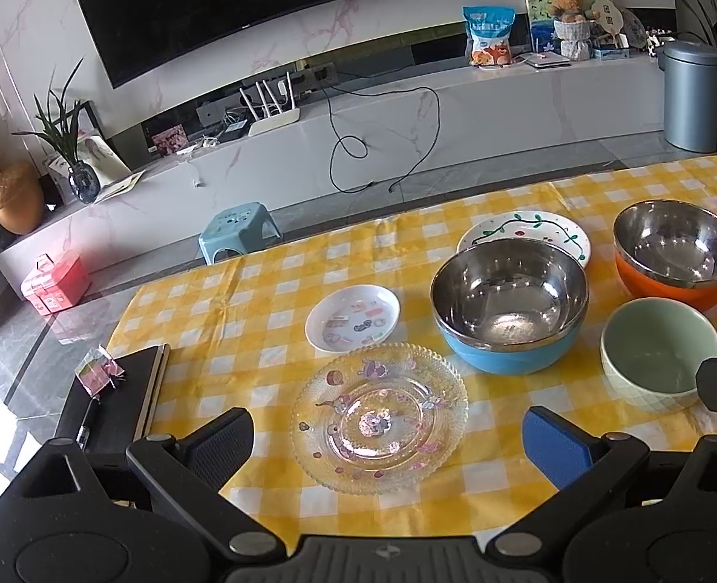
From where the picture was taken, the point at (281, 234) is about 154.3 centimetres away.
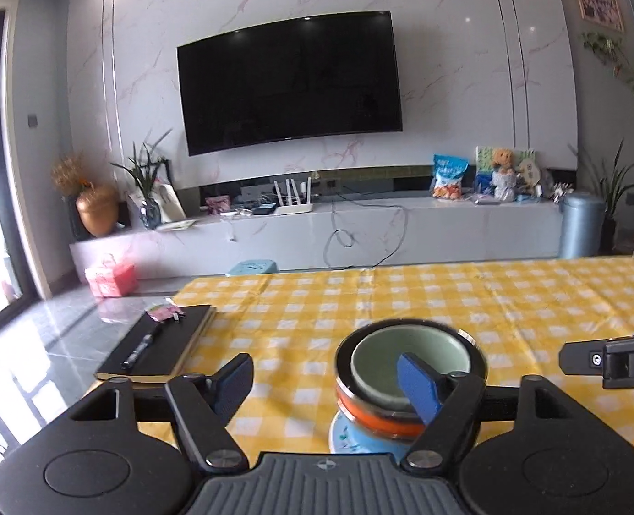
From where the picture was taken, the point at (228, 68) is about 164.5 centimetres away.
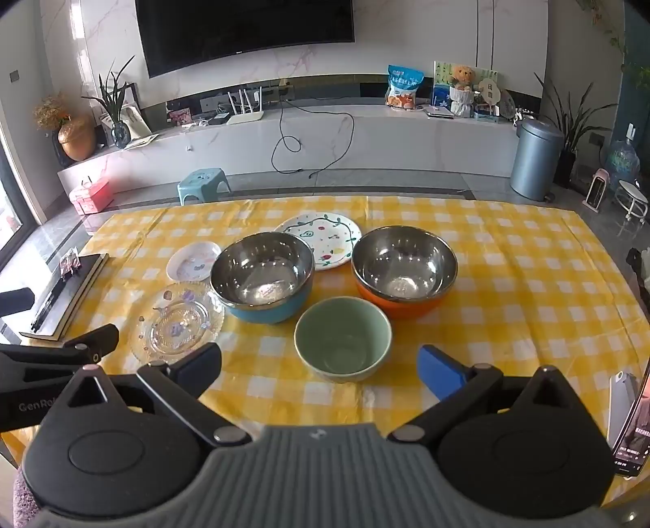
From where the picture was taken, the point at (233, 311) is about 33.3 centimetres away.
